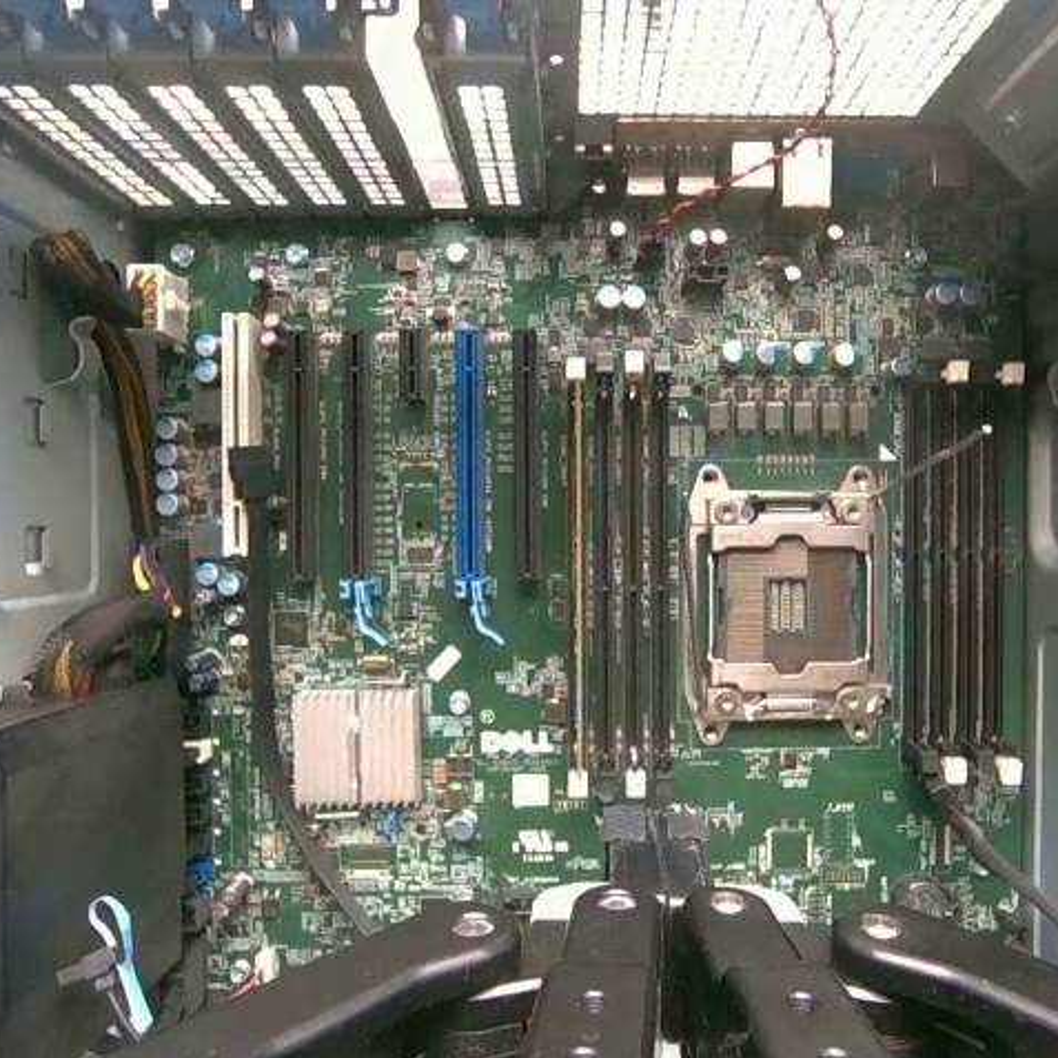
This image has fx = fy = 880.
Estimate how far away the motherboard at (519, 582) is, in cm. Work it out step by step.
Physical span: about 30.9 cm
Opposite edges: (196, 606), (1019, 545)
Apparent span = sqrt((1019 - 196)^2 + (606 - 545)^2) = 825 px
Depth = focal length * physical span / apparent span = 880 * 30.9 / 825 = 33.0 cm
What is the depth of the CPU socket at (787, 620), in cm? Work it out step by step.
Physical span: about 8.5 cm
Opposite edges: (787, 491), (787, 721)
Apparent span = 721 - 491 = 230 px
Depth = focal length * physical span / apparent span = 880 * 8.5 / 230 = 32.5 cm
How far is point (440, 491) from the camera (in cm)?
32.4
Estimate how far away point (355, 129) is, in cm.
25.2
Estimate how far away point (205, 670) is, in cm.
31.7
